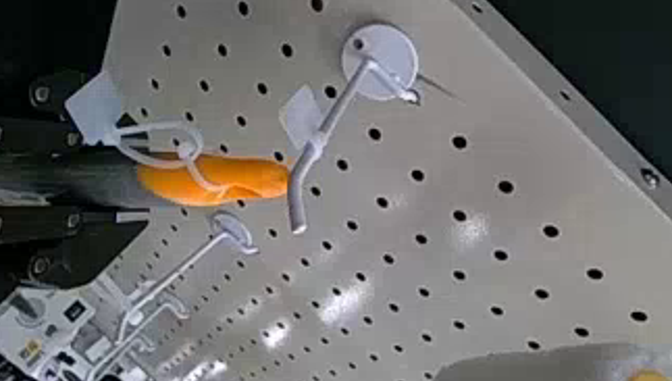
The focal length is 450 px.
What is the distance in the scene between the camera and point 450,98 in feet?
0.627

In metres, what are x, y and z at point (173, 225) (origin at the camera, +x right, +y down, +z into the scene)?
(-0.131, 0.028, 0.362)

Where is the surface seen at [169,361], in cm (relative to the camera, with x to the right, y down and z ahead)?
(-20.4, 20.9, 55.0)

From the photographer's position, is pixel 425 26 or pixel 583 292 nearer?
pixel 425 26

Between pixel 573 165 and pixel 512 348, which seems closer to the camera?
pixel 573 165

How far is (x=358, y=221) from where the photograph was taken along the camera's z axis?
0.258m

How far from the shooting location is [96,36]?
320mm

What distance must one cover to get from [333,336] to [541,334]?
152 millimetres

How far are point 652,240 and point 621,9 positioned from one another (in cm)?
9.3

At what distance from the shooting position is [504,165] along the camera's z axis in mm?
197

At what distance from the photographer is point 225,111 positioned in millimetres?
259

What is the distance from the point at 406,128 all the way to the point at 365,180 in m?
0.042

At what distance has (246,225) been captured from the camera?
312 millimetres

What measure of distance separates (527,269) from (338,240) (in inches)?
4.22

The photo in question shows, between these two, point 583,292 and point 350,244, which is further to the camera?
point 350,244

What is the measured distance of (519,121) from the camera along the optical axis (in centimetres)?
18.3

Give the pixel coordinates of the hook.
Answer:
(327,128)

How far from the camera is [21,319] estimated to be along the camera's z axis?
375mm
